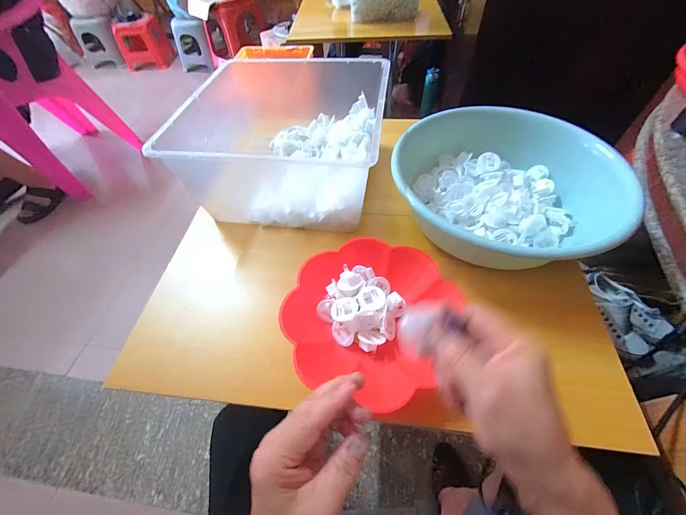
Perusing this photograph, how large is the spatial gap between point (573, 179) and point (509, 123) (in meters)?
0.14

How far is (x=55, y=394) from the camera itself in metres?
0.86

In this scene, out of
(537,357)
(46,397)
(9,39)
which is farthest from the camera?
(9,39)

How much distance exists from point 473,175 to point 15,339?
62.87 inches

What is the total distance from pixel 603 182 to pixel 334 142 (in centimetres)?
41.0

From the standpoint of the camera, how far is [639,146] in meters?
0.55

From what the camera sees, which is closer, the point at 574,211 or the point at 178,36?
the point at 574,211

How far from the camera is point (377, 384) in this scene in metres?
0.31

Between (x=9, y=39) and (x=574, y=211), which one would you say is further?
(x=9, y=39)

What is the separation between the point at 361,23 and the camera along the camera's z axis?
1155mm

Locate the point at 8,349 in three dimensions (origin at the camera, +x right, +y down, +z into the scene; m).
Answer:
(-1.201, 0.330, 1.042)

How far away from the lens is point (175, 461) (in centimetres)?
74.5

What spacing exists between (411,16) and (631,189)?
44.26 inches

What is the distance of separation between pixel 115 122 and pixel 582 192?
2.17 meters

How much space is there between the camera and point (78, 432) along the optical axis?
796mm

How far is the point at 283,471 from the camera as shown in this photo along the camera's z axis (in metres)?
0.19

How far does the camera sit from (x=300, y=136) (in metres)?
0.57

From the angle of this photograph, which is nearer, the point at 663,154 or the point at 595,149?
the point at 595,149

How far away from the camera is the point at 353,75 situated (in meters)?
1.45

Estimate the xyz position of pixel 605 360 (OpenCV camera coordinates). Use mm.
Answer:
(310, 122, 344)

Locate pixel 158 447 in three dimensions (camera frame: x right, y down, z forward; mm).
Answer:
(-487, 499, 764)

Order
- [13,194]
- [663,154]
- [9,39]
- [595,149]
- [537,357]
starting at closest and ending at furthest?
[537,357] → [595,149] → [663,154] → [9,39] → [13,194]

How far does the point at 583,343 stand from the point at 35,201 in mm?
2132
